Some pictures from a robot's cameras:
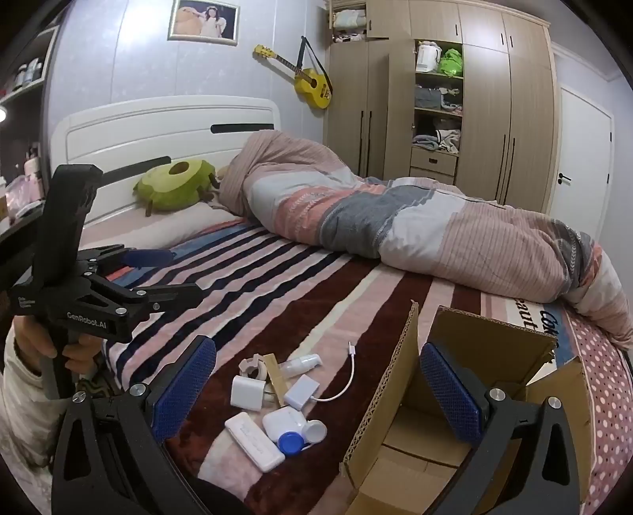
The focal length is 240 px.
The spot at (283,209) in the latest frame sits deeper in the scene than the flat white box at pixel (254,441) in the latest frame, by 48.2 centimeters.
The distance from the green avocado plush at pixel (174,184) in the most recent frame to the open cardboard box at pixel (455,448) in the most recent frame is 102.4 centimeters.
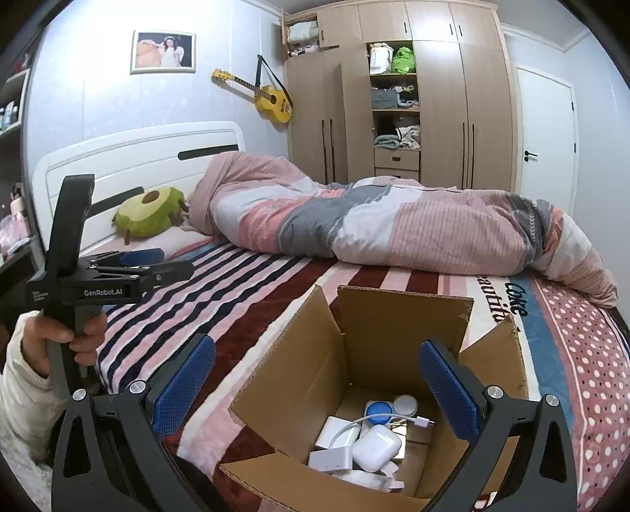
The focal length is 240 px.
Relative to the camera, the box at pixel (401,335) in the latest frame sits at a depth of 23.2 centimeters.
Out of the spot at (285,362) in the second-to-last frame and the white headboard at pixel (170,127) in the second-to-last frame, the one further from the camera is the white headboard at pixel (170,127) in the second-to-last frame.
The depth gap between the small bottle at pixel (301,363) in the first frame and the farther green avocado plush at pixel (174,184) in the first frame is 40.8 centimeters.
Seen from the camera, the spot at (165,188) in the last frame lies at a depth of 86.2 centimeters.
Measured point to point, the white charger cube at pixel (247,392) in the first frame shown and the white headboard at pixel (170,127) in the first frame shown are 123.1 centimeters apart.
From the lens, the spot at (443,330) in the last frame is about 20.5 centimeters away.
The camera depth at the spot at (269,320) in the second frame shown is 46.5 centimeters.
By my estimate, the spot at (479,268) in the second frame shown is 53.1 centimeters from the camera.
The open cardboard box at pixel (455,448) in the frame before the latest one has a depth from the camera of 20.8 centimeters.
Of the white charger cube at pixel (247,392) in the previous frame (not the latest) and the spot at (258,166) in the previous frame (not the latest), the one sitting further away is the spot at (258,166) in the previous frame (not the latest).
